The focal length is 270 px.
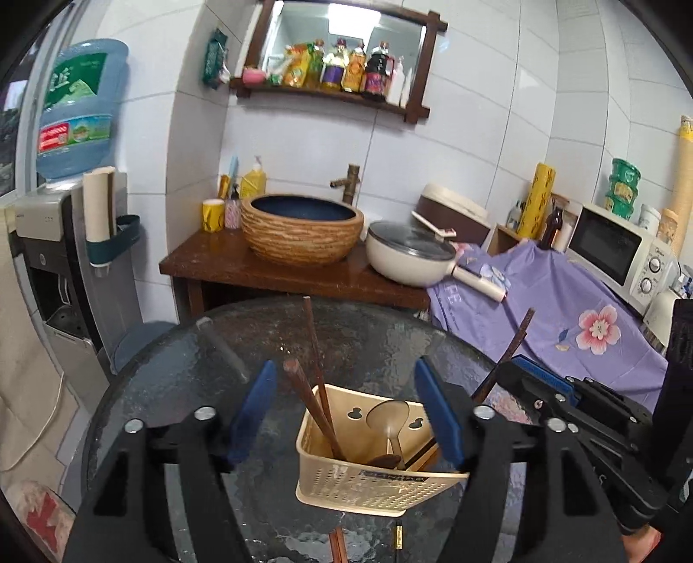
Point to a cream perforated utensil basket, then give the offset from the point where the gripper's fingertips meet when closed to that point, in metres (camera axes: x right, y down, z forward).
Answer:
(368, 485), offset (0.019, 0.124, 0.044)

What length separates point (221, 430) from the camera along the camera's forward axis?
6.9 cm

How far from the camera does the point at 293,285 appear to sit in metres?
0.681

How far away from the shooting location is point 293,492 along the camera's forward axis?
0.245 metres

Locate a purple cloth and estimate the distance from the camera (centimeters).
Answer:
(563, 312), 66.2 centimeters

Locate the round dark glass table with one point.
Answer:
(173, 390)

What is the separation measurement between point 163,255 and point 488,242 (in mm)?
1371

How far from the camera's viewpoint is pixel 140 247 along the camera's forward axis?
2.121ft

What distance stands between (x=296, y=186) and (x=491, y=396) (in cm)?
97.1

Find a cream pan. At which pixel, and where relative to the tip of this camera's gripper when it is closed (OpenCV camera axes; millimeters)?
(407,256), offset (164, -129, 561)

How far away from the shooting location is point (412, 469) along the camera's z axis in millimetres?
221

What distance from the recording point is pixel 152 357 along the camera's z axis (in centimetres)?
35.8

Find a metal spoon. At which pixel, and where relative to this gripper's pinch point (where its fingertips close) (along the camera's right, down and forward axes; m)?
[388, 420], offset (0.034, 0.068, 0.061)

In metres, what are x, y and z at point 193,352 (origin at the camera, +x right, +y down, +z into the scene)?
(-0.264, 0.105, 0.398)

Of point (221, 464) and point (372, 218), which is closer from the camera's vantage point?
point (221, 464)

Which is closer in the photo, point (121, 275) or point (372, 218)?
point (121, 275)

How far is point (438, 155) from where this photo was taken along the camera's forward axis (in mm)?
959

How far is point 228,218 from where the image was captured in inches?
35.03

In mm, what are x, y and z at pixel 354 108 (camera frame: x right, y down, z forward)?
(30, -706, 850)

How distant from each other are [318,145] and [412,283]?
0.642 metres

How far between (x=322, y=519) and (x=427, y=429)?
0.166 metres

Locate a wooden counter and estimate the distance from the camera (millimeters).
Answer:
(260, 273), 678 millimeters

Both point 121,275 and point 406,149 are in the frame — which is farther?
point 406,149
